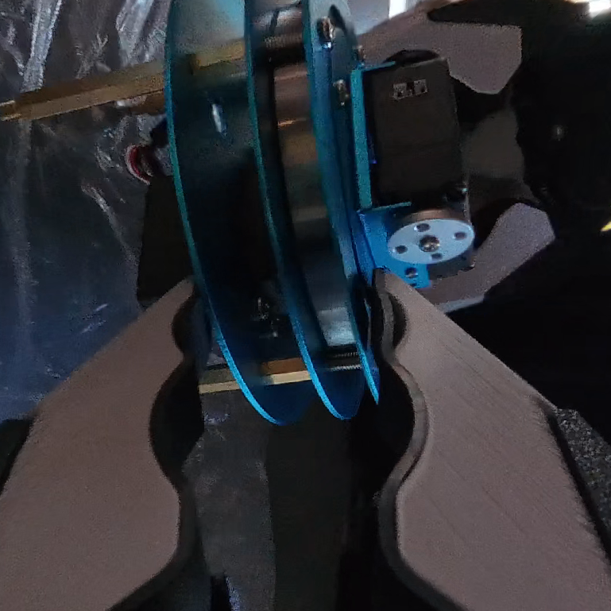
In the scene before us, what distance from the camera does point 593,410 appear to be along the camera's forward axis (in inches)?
14.62

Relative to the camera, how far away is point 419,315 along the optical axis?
0.383 feet

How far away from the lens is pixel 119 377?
99 millimetres

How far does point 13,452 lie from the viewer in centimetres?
8.4

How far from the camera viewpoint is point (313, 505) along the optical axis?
12.76 inches

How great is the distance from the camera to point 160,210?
14.8 centimetres

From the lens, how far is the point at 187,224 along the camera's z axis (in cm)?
11.5

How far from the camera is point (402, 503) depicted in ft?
0.256

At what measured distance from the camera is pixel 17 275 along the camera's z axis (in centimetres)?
16.0
